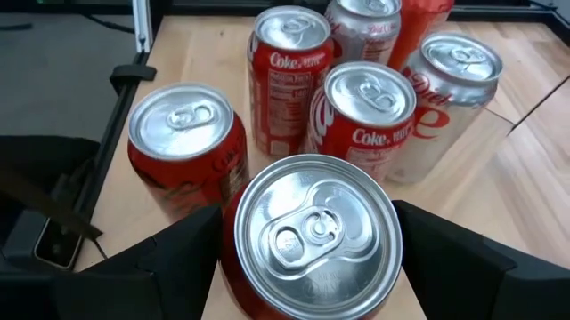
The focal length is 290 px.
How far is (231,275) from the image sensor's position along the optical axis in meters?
0.09

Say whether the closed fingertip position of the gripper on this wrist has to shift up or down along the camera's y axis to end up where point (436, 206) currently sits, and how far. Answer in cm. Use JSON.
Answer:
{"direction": "down", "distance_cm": 2.4}

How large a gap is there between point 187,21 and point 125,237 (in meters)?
0.39

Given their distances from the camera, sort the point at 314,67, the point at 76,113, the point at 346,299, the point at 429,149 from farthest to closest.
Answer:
the point at 76,113, the point at 429,149, the point at 314,67, the point at 346,299

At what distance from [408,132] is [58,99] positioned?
441mm

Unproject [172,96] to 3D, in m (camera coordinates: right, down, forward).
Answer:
(-0.060, -0.035, 0.156)

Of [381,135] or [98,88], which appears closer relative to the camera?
[381,135]

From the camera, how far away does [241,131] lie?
0.17m

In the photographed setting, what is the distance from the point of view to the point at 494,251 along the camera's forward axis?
0.07 m

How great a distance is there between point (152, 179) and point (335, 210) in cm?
10.2

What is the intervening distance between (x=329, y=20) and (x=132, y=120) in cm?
17.5

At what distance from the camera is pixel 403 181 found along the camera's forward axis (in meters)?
0.27

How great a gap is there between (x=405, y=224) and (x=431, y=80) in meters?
0.14

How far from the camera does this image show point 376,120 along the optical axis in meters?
0.16

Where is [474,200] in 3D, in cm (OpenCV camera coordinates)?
(21.6, 4.4, 32.3)

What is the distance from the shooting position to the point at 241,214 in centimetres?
8.8

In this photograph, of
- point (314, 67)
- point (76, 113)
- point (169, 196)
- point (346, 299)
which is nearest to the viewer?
point (346, 299)

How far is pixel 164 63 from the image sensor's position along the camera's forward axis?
432 millimetres

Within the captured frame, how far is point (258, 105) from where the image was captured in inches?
9.51

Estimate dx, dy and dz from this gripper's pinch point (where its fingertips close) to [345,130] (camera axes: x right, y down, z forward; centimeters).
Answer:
(2.5, -3.6, 5.4)

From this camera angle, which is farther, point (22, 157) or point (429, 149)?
point (22, 157)

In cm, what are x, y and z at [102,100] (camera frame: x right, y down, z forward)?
(-24.6, -8.4, 39.1)

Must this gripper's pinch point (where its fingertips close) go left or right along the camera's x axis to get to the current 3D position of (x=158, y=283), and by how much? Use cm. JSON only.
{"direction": "left", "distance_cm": 3.7}

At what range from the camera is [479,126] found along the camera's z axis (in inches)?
12.93

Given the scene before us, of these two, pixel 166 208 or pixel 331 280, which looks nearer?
pixel 331 280

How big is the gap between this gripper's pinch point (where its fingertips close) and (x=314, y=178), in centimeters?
1.8

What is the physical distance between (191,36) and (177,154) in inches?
15.95
